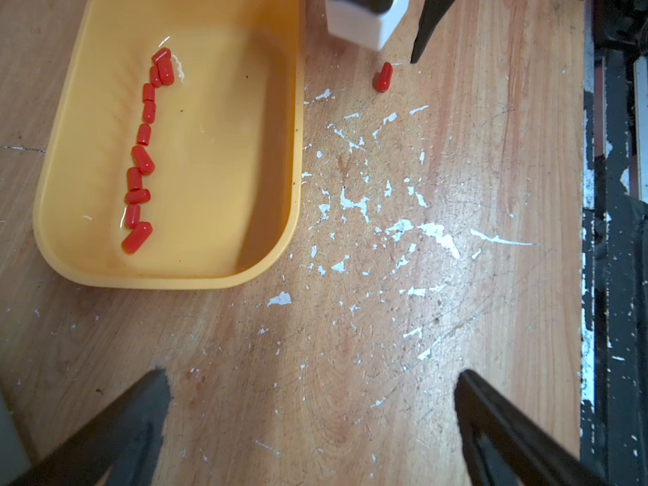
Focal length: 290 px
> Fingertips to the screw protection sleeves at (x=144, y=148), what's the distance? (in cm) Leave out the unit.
24.2
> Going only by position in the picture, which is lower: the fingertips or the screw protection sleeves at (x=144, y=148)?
the fingertips
